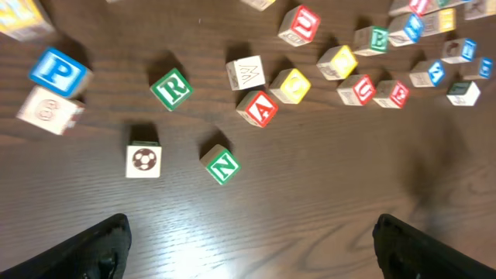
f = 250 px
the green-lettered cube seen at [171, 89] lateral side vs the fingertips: left
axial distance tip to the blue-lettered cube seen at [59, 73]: 13.2 cm
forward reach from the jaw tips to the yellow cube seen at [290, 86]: 20.9 cm
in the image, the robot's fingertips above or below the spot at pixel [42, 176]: below
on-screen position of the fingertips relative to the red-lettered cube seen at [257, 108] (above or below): below
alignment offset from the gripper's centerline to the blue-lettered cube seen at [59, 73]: left: 15.2 cm, up: 3.2 cm
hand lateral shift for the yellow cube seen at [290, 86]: right: 4.5 cm
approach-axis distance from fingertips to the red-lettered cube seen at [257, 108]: 18.8 cm
